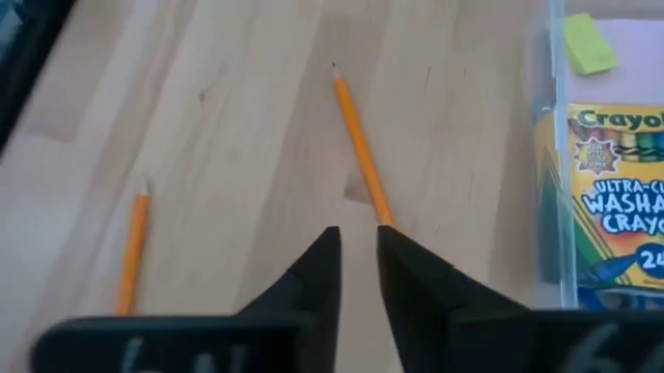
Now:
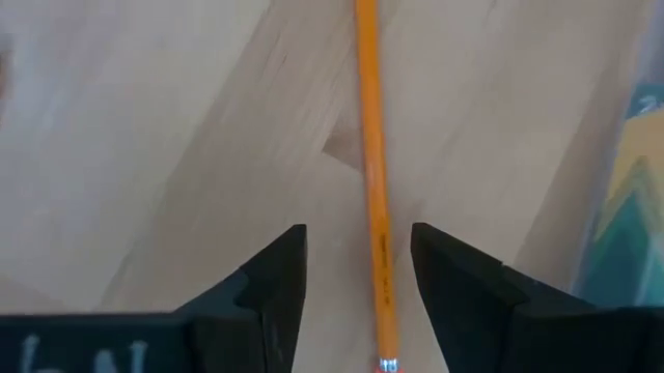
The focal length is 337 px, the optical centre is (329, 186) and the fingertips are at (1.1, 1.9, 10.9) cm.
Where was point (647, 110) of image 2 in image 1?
[548, 114]
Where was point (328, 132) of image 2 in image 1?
[344, 184]
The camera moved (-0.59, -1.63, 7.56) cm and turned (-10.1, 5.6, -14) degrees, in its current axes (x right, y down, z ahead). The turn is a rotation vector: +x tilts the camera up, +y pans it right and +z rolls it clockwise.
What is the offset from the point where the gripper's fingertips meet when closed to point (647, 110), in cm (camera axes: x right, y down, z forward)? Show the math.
Match in image 1: (548, 114)
Lens distortion: small
With the camera's turn undone = (548, 114) rotated by (10.1, -5.6, 14) degrees = (529, 107)
Shift in x = 529 - 647 = -118 px
Pixels from centre = 529 - 329 = 200 px
Depth = (focal length * move right - pixels from centre * move ahead) / shift = (337 * (-0.59) - 200 * 7.56) / (-118) = (-198.83 - 1512) / (-118) = -1710.83 / (-118) = 14.5 cm
Right of the camera: about 13.9 cm
Down from the camera: about -3.3 cm
Offset = (right, down, depth) - fingertips = (13.9, -3.3, 14.5) - (1.1, 1.9, 10.9) = (12.8, -5.2, 3.6) cm
Between the fingers? no
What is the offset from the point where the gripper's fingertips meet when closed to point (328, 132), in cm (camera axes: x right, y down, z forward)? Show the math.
Match in image 1: (344, 184)
Lens distortion: small
With the camera's turn undone = (344, 184) rotated by (10.1, -5.6, 14) degrees = (319, 124)
Shift in x = 319 - 328 = -9 px, too small to triangulate
Depth by eye: about 13.8 cm
Right of the camera = (x - centre x) * depth / focal length = (328 - 329) * 13.8 / 337 = 0.0 cm
Down from the camera = (y - centre y) * depth / focal length = (132 - 186) * 13.8 / 337 = -2.2 cm
Offset = (right, down, depth) - fingertips = (0.0, -2.2, 13.8) - (1.1, 1.9, 10.9) = (-1.1, -4.1, 2.9) cm
Between the fingers? no
